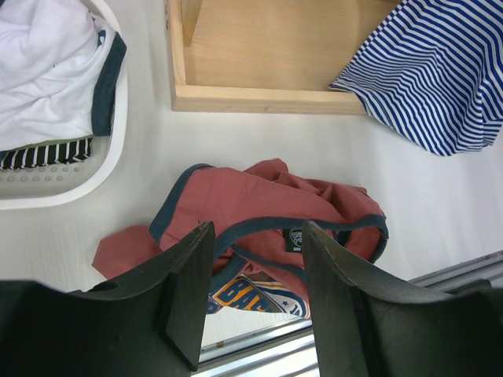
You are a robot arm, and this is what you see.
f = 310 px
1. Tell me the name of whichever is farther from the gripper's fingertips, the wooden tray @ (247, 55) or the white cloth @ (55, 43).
The wooden tray
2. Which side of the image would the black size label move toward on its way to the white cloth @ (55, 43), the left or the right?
Left
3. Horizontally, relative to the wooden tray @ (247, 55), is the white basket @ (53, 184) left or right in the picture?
Left
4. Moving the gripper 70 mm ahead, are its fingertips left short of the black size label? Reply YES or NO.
YES
